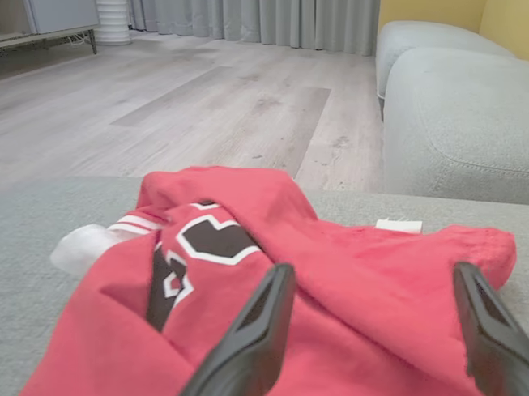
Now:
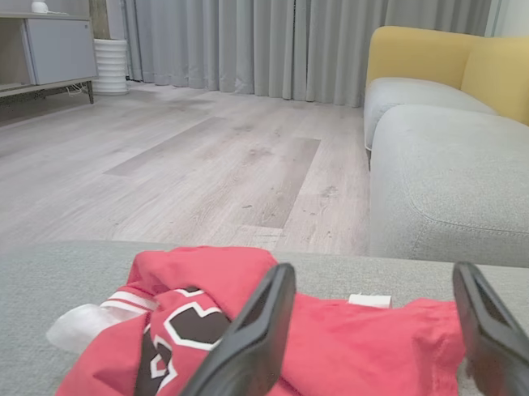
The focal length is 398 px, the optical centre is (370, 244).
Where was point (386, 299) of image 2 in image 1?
[416, 224]
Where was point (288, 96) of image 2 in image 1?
[296, 44]
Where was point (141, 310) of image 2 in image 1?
[151, 231]
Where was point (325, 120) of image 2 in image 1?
[335, 69]
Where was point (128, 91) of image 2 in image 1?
[131, 40]
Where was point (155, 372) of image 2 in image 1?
[169, 291]
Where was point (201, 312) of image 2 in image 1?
[217, 225]
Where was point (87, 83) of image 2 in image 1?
[89, 33]
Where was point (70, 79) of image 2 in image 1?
[72, 28]
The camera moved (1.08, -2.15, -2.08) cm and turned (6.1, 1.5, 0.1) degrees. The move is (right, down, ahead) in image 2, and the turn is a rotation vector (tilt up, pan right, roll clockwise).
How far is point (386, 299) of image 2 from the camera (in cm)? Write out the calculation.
Match in image 1: (416, 224)
Lens distortion: small
Without the rotation = (416, 224) rotated by (-6.1, -1.5, -0.1) degrees = (405, 266)
Shift in y = 266 - 299 = -33 px
Pixels from centre = 266 - 244 = 22 px
Depth = (focal length * move down - pixels from centre * move ahead) / shift = (398 * (-2.15) - 22 * (-2.08)) / (-33) = (-855.7 - (-45.76)) / (-33) = -809.94 / (-33) = 24.5 cm
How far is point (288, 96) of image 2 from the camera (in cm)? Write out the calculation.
Match in image 1: (296, 44)
Lens distortion: small
Without the rotation = (296, 44) rotated by (-6.1, -1.5, -0.1) degrees = (289, 94)
Shift in y = 94 - 96 = -2 px, too small to triangulate
Depth ~ 340.0 cm
